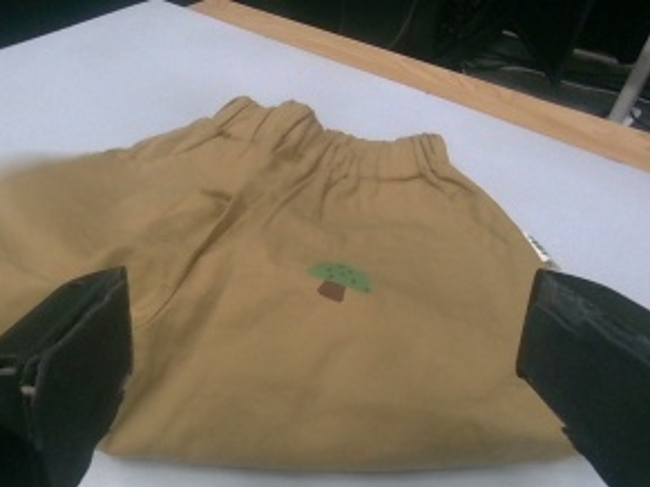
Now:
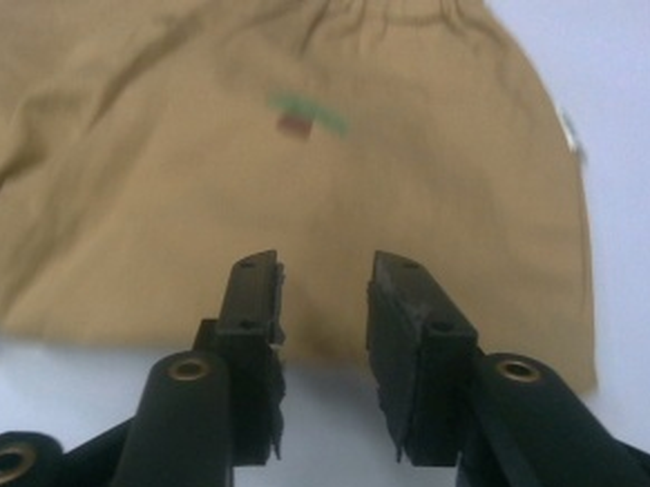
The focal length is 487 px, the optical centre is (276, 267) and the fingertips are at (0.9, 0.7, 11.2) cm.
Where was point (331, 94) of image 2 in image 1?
[350, 250]
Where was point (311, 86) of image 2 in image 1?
[334, 247]
